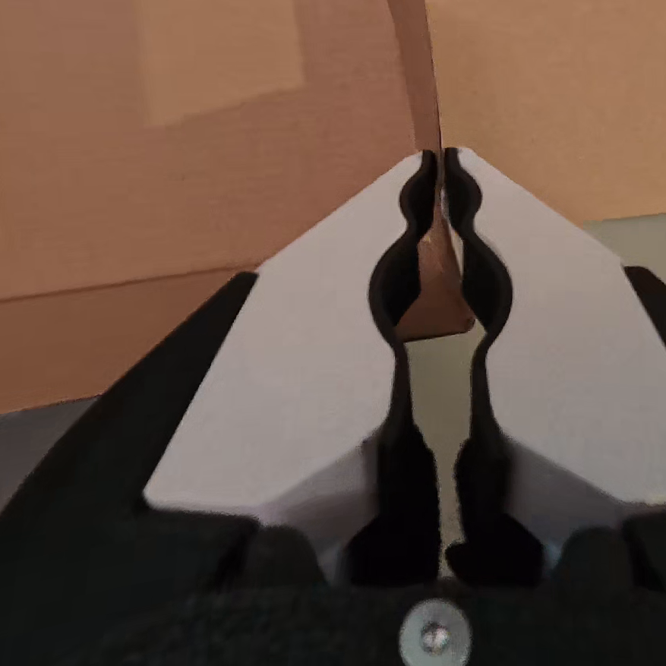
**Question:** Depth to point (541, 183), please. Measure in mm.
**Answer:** 216 mm

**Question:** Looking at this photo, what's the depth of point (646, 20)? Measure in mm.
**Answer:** 193 mm

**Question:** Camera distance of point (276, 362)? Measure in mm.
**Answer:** 84 mm

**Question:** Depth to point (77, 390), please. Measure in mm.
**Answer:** 248 mm

